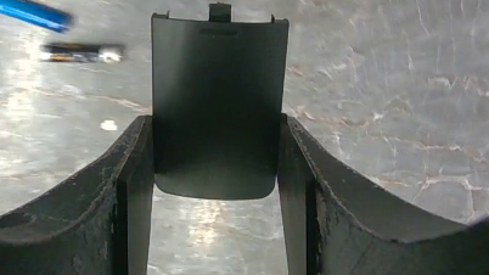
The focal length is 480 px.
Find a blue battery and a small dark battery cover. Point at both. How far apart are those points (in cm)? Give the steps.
Blue battery: pixel (4, 3), depth ≈ 25.1 cm
Small dark battery cover: pixel (218, 69), depth ≈ 13.4 cm
Gap across the image ≈ 12.0 cm
Depth gap = 25.1 - 13.4 = 11.7 cm
Straight-line distance = √(gap across the image² + depth gap²) = √(12.0² + 11.7²) = 16.8 cm
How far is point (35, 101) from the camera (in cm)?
27.0
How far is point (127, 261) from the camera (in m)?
0.089
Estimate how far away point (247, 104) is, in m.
0.136
